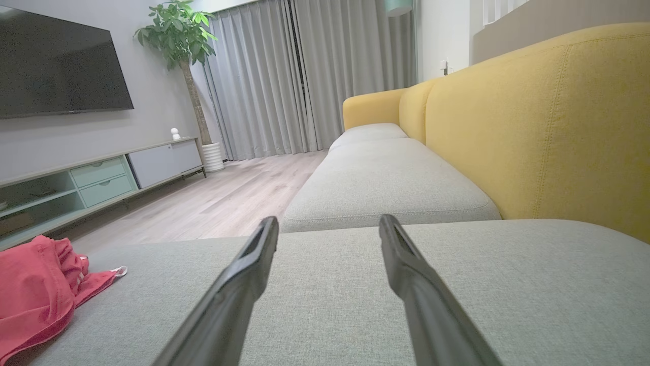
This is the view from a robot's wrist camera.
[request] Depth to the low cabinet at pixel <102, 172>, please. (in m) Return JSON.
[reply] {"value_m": 1.86}
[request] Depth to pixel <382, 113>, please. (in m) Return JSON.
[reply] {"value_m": 2.63}
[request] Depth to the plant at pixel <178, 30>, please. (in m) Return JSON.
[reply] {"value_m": 2.64}
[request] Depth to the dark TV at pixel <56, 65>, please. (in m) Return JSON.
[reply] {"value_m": 1.76}
